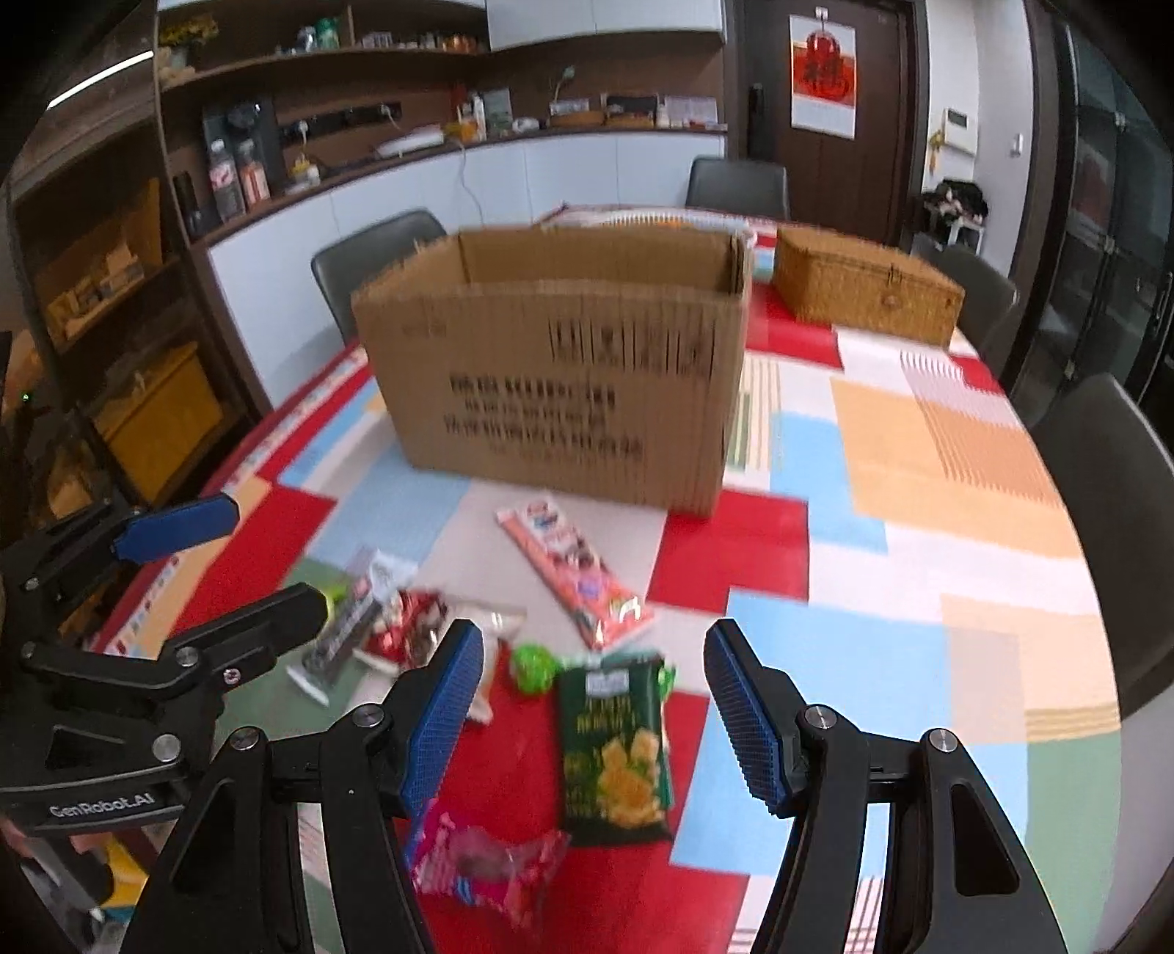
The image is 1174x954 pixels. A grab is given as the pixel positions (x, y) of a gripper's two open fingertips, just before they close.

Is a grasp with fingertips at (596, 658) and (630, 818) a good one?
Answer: No

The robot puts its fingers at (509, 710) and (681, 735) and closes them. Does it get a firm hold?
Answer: Yes

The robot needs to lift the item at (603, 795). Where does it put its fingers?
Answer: [[525, 725], [701, 739]]

